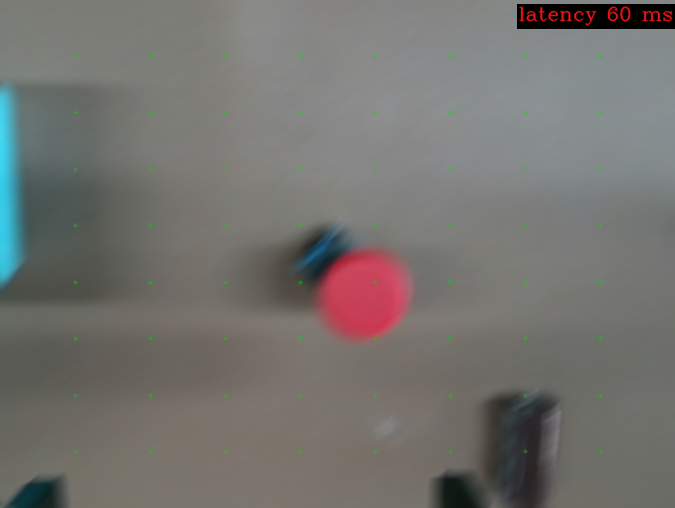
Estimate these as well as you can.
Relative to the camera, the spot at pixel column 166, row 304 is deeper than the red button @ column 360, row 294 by 6.0 cm.
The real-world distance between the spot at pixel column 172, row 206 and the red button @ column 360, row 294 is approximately 11.5 cm.
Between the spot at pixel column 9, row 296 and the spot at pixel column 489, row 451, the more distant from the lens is the spot at pixel column 489, row 451.
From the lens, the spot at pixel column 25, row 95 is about 29.8 cm away.
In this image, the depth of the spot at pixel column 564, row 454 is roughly 39.1 cm.
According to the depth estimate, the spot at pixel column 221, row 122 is 31.9 cm from the camera.
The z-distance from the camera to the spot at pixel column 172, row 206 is 32.1 cm.
